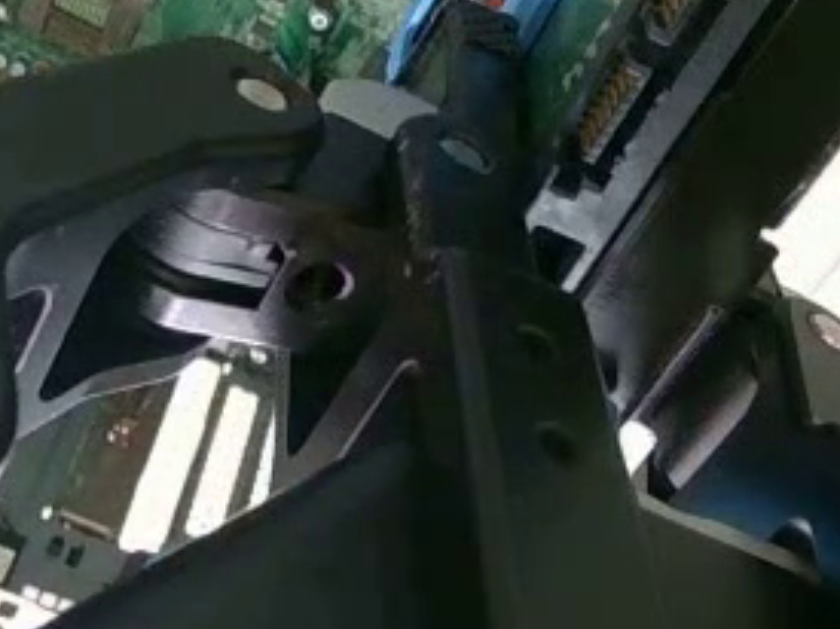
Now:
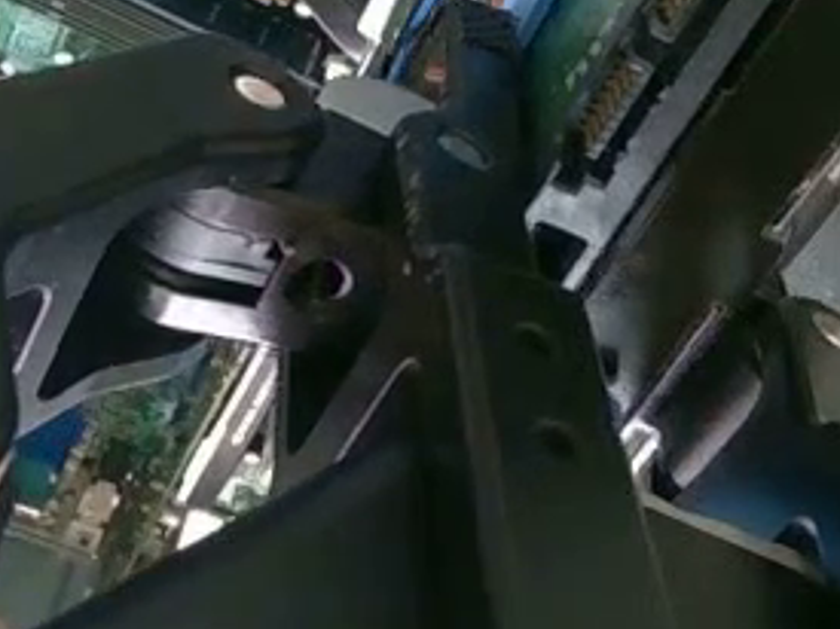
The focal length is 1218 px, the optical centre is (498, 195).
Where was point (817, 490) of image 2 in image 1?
on the gripper
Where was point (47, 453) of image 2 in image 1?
hidden
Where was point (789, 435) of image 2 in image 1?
on the gripper
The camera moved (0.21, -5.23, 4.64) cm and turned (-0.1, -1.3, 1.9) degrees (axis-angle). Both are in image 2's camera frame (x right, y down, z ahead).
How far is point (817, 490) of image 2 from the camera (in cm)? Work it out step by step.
Match in image 1: it moves with the camera, so can't triangulate
Depth: about 10.1 cm
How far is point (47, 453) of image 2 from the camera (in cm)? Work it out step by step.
Match in image 1: hidden, so can't triangulate
Depth: about 44.2 cm
